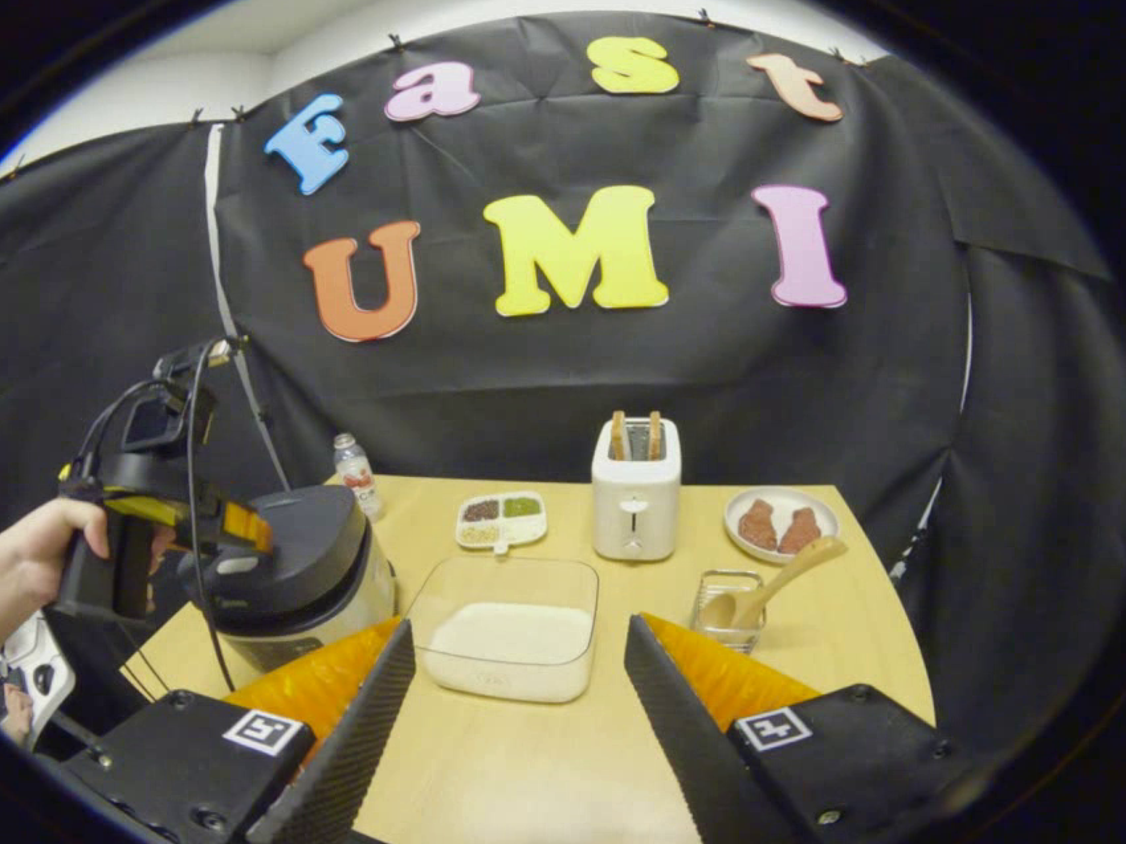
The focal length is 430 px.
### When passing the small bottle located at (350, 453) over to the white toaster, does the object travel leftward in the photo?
no

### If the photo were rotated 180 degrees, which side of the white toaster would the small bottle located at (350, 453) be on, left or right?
right

